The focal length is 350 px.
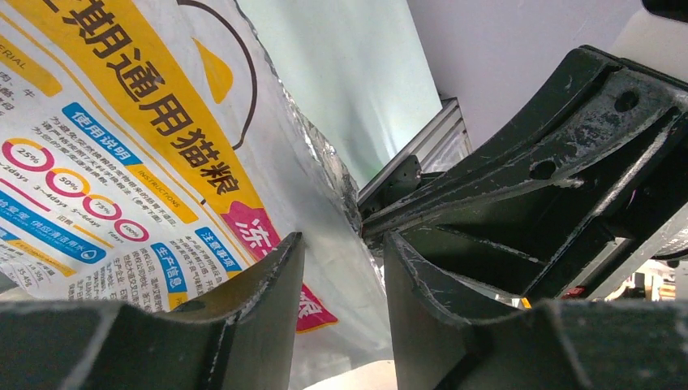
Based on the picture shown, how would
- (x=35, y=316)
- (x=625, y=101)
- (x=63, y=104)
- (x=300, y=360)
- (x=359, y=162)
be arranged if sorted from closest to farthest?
(x=35, y=316)
(x=625, y=101)
(x=63, y=104)
(x=300, y=360)
(x=359, y=162)

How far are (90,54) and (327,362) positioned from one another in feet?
0.573

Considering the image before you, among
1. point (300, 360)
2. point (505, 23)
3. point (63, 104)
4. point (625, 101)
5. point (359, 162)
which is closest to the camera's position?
point (625, 101)

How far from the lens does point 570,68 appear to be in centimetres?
13.6

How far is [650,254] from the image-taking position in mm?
135

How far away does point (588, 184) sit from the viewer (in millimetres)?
129

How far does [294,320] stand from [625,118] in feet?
0.417

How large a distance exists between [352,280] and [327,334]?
0.043 meters

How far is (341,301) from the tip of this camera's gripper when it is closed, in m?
0.040

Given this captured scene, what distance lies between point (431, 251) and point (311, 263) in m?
0.054

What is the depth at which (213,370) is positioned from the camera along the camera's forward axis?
5.5 cm

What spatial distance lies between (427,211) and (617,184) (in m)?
0.068

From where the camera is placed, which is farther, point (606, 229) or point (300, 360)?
point (300, 360)

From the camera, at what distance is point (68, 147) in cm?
15.1

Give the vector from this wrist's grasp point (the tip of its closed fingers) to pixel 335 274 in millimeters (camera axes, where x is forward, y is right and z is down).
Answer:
(12, -4, 17)

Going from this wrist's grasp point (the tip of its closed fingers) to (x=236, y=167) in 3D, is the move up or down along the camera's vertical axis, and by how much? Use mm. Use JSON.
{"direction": "up", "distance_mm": 31}

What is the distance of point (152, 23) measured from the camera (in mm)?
117

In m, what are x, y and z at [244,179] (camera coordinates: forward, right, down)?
(0.149, -0.044, -0.007)

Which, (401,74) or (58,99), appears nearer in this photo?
(58,99)

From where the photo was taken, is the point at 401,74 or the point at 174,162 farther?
the point at 401,74

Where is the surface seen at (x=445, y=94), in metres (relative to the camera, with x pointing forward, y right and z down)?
(0.752, 0.212, -0.218)

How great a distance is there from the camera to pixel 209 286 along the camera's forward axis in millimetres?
195

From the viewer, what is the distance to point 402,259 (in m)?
0.107

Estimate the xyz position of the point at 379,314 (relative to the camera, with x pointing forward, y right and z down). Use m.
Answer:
(0.174, 0.016, 0.059)

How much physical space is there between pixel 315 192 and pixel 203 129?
0.051 m

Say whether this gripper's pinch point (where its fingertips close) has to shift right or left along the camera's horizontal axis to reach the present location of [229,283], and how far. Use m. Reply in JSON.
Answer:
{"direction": "left", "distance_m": 0.028}

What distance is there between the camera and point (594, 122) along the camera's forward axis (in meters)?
0.121
